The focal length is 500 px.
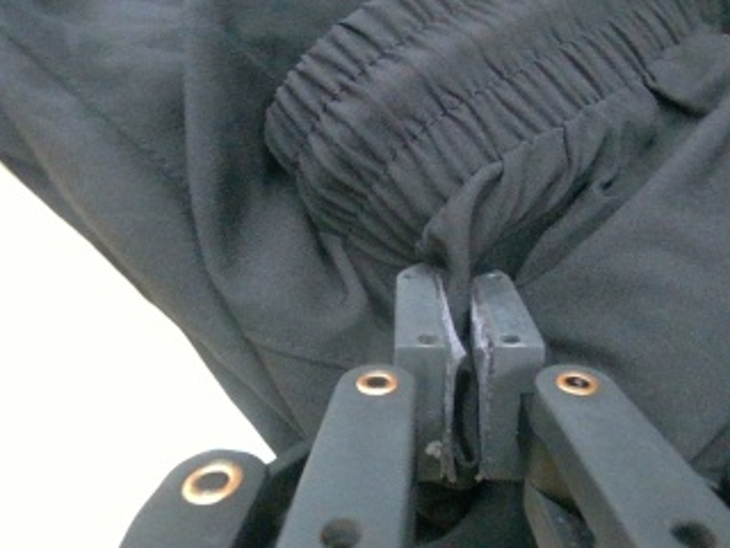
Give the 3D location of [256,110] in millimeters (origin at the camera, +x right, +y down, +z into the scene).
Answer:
(-33, -50, 153)

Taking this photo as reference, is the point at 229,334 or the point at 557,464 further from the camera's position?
the point at 229,334

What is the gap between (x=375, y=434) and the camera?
0.203ft

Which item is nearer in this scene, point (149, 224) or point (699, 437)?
point (699, 437)

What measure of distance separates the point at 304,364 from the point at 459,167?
0.05m

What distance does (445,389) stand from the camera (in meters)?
0.08

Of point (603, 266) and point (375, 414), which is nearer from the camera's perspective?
point (375, 414)

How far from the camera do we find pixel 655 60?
14.0cm

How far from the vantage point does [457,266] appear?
0.316 ft

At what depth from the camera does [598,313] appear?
0.336 feet

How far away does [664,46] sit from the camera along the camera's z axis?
0.14 meters

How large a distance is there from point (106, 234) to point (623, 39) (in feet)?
0.50

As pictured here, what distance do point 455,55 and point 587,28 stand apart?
4.8 centimetres

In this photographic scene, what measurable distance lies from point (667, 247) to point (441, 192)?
0.188 feet

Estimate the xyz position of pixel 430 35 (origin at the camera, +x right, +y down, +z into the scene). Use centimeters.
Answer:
(1.4, -5.2, 10.7)

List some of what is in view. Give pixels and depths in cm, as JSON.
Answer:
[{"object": "gathered elastic waistband", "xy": [455, 103], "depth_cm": 10.7}]

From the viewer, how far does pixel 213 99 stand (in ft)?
0.48

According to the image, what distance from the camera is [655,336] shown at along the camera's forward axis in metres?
0.10
